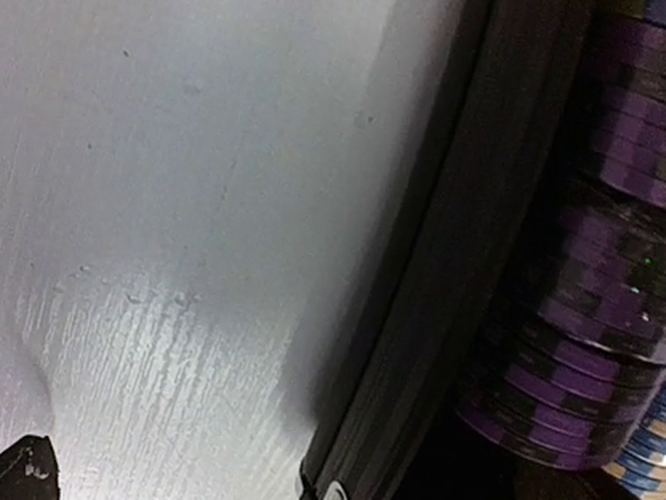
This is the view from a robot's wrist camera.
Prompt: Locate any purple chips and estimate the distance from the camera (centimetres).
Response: [650, 156], 6.3 centimetres

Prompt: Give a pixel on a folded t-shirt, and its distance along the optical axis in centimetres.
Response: no folded t-shirt visible

